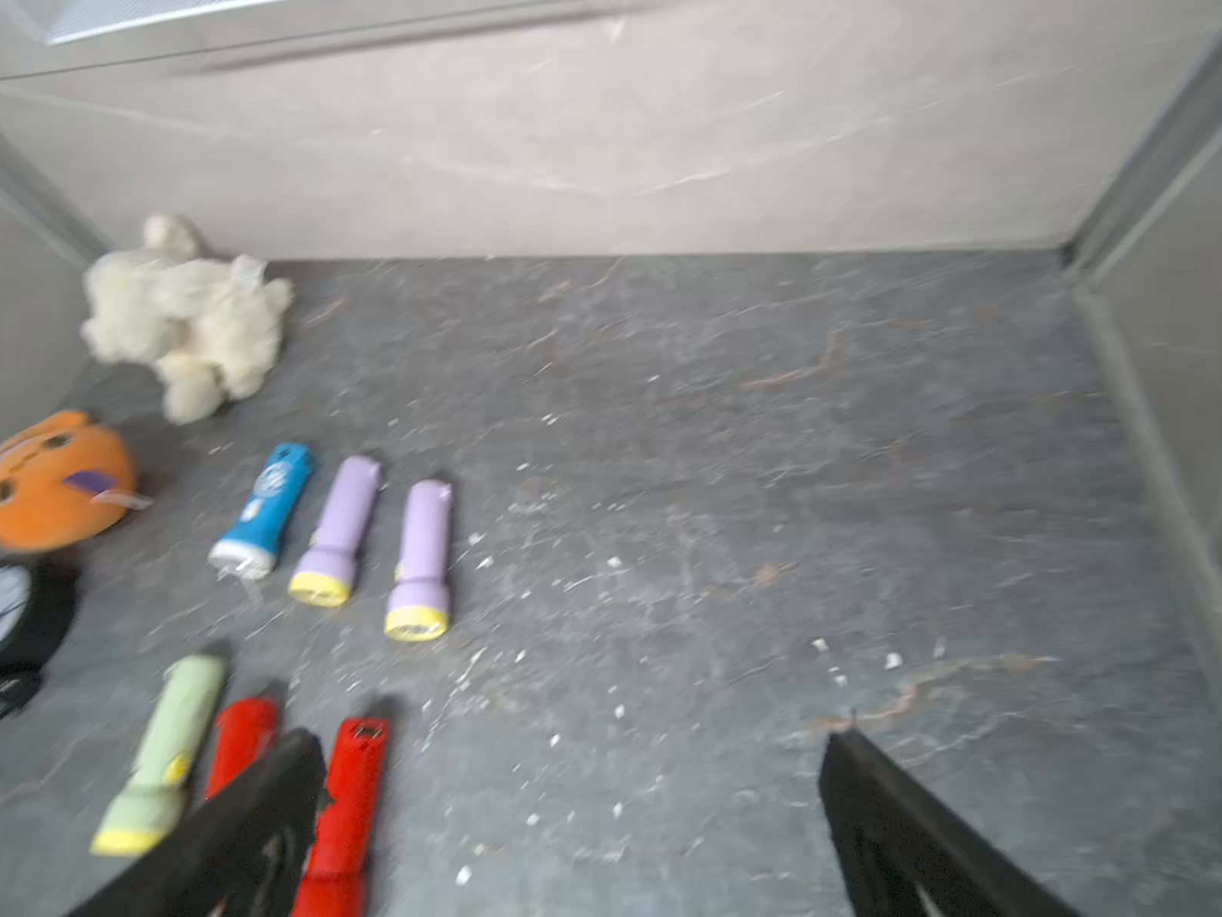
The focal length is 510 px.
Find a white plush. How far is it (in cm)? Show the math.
Pixel: (187, 313)
Edge pixels: (113, 252), (264, 380)
Apparent size = √((264 − 113)² + (380 − 252)²) = 198 px
True size ≈ 21.0 cm
Depth = focal length × true size ÷ apparent size = 510 × 21.0 ÷ 198 = 54.1 cm
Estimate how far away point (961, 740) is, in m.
0.333
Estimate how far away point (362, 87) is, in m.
0.481
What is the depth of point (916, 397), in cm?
44.7
